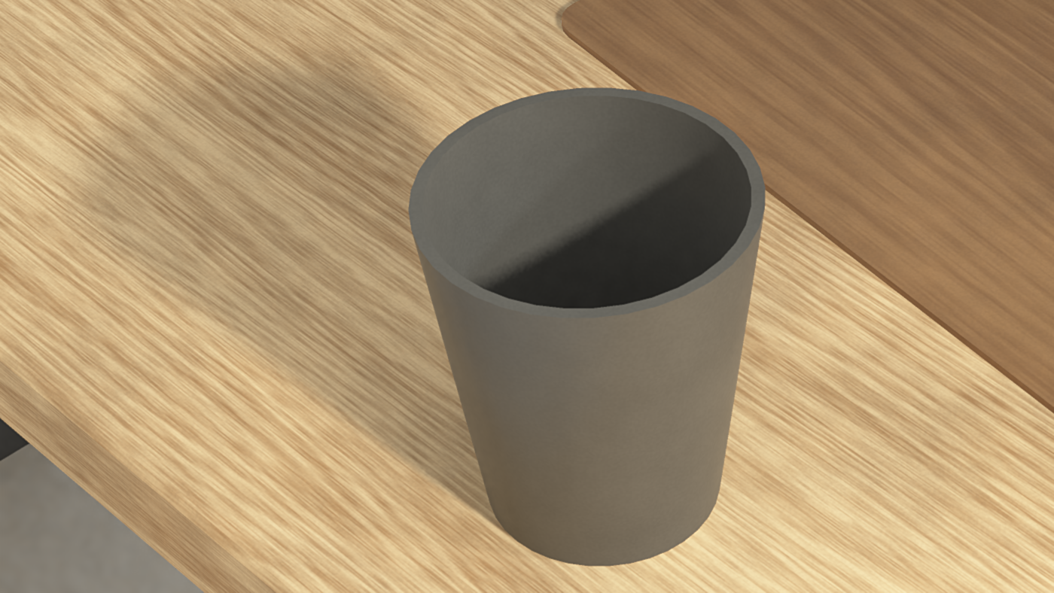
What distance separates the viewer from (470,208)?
80.0cm

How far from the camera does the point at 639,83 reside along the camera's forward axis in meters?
0.94

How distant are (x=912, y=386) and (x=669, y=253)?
75mm

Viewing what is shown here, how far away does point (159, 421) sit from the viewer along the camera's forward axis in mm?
854

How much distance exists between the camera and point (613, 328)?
29.38 inches

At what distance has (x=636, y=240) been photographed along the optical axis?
818 mm

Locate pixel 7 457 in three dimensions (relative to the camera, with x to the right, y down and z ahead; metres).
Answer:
(-0.326, 0.101, 2.222)

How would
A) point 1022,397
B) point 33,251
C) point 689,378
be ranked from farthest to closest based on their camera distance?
point 33,251 > point 1022,397 > point 689,378

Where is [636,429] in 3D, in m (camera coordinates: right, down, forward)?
(0.024, 0.029, 0.774)

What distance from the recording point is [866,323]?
0.87 metres

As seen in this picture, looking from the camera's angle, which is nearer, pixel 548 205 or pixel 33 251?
pixel 548 205

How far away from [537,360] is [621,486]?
0.05 m

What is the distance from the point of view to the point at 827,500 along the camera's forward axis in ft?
2.69

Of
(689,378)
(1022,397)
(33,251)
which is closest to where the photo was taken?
(689,378)

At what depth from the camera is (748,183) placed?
77.5 centimetres

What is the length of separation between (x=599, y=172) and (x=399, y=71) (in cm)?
15.3

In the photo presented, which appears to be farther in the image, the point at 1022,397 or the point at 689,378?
the point at 1022,397

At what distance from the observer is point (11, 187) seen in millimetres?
924

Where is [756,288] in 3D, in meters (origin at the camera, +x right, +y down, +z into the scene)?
(0.057, -0.002, 0.878)

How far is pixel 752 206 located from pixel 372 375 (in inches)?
5.29

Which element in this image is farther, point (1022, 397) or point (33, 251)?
point (33, 251)

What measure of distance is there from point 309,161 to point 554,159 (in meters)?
0.13

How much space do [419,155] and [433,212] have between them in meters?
0.14
